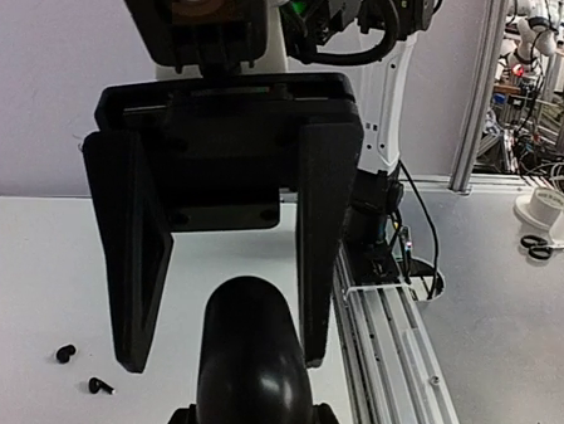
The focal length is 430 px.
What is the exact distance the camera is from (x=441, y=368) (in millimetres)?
483

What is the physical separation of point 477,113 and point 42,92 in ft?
2.71

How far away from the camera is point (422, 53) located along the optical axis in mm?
710

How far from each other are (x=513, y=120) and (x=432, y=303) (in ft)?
8.09

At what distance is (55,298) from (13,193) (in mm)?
393

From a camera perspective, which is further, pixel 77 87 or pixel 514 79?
pixel 514 79

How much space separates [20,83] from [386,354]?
75.8 cm

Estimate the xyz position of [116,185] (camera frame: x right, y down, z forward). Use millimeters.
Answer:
(-55, -9, 134)

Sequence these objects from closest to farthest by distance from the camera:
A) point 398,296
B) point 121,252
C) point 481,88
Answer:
point 121,252
point 398,296
point 481,88

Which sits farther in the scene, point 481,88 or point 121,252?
point 481,88

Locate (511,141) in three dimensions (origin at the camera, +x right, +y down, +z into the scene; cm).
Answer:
(151.9, -45.4, 252.3)

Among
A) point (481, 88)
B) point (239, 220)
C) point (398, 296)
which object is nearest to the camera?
point (239, 220)

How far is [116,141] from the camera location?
0.14m

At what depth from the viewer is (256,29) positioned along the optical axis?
0.12 meters

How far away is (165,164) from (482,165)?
2461mm

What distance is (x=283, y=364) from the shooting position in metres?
0.09

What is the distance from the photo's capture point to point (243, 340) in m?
0.09

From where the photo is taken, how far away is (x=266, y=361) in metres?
0.09

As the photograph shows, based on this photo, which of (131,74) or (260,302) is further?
(131,74)

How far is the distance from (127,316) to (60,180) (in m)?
0.78

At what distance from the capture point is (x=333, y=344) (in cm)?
52.4

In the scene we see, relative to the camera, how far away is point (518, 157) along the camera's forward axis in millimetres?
2453

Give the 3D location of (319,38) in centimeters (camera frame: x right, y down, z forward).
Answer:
(2.6, -11.3, 26.4)
